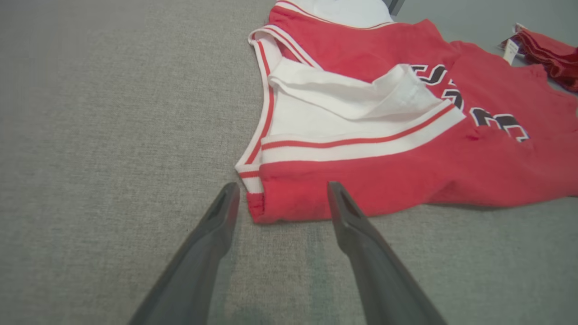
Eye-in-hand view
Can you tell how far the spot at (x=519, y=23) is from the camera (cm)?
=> 61.5 cm or so.
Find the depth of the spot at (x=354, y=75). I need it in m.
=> Close to 0.195 m.
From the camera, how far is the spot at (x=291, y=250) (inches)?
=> 4.8 in, roughly.
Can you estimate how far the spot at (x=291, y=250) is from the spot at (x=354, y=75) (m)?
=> Close to 0.158 m.
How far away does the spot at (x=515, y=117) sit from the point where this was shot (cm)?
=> Looks like 21.9 cm.
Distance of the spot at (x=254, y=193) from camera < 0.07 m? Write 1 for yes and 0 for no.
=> 0
